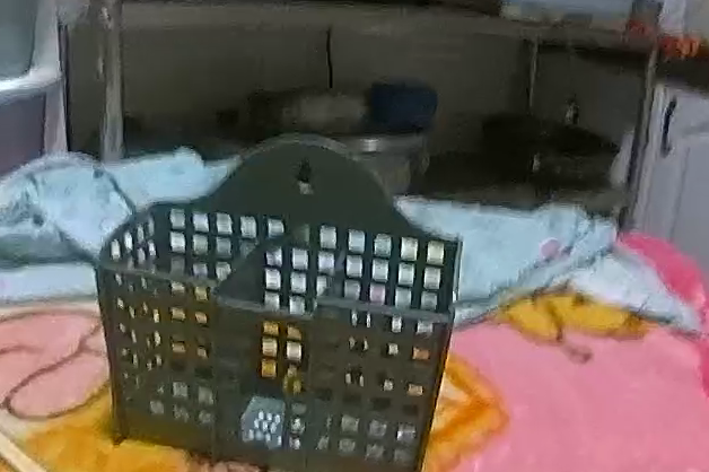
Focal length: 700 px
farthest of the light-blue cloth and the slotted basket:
light-blue cloth
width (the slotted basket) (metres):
0.172
